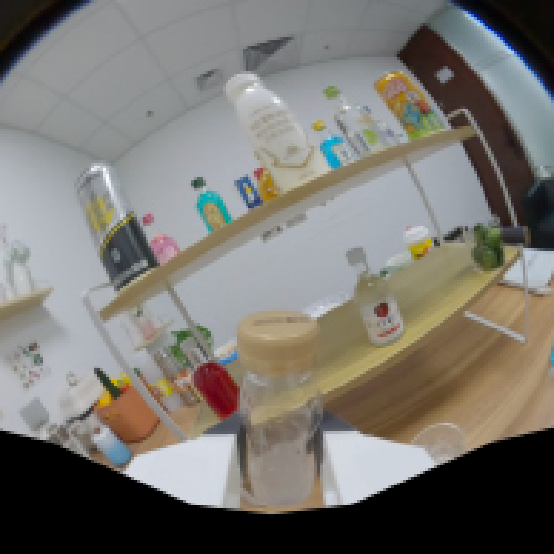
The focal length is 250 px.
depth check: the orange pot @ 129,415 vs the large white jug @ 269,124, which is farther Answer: orange pot
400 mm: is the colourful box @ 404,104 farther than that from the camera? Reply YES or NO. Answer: NO
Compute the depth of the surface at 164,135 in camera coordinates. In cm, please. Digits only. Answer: 188.3
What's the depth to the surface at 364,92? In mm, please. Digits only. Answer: 1879
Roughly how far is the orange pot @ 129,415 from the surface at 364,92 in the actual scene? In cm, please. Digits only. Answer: 294.8
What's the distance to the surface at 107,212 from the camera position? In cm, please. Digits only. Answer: 19.4
